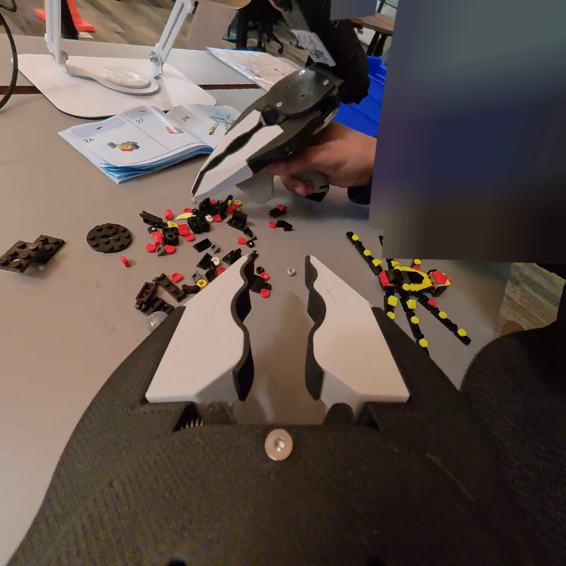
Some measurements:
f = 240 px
**Say which is more distant from the camera: the open pale-blue instruction booklet @ (144, 141) or the surface at (175, 447). Reply in plain English.**
I think the open pale-blue instruction booklet @ (144, 141).

**What distance is the surface at (65, 312) from the camera at? Reply in plain English.**
Estimated at 0.166 m.

**Which is the more faraway one, the surface at (172, 99) or the surface at (164, 295)? Reply in plain English.**
I'd go with the surface at (172, 99).

